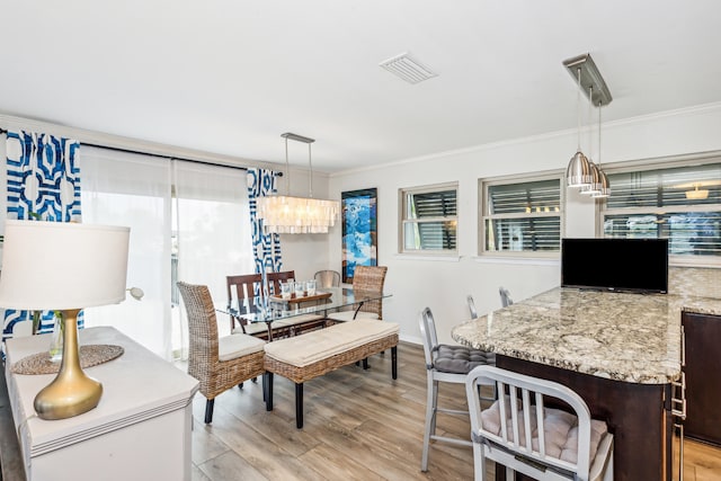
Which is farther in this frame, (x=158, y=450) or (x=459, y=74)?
(x=459, y=74)

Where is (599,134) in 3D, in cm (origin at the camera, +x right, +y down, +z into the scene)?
(213, -94, 321)

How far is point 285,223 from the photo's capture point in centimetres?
361

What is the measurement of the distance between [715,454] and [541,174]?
255 centimetres

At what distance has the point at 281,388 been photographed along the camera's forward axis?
335 centimetres

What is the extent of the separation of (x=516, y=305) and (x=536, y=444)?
1.16 metres

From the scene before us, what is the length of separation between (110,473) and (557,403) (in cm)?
169

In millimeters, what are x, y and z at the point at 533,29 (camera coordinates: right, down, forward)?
(863, -1051, 1802)

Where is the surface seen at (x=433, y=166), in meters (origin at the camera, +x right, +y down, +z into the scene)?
(0.91, -0.93, 4.53)

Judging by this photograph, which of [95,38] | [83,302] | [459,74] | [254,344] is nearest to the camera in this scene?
[83,302]

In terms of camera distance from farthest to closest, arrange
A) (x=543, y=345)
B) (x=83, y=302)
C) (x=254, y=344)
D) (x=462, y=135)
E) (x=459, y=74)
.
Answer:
(x=462, y=135) → (x=254, y=344) → (x=459, y=74) → (x=543, y=345) → (x=83, y=302)

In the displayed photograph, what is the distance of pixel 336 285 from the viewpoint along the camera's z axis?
5305 mm

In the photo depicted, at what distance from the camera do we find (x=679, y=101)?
2771 millimetres

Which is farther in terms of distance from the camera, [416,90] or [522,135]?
[522,135]

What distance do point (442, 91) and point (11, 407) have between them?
2.81 metres

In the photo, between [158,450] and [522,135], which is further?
[522,135]

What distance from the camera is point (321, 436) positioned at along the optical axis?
2.52 m

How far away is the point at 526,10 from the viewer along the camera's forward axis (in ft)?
5.40

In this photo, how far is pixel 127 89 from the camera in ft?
8.14

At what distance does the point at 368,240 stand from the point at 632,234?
9.93 ft

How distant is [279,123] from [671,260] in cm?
359

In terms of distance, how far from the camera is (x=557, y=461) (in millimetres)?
1232

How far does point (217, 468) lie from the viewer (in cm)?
218
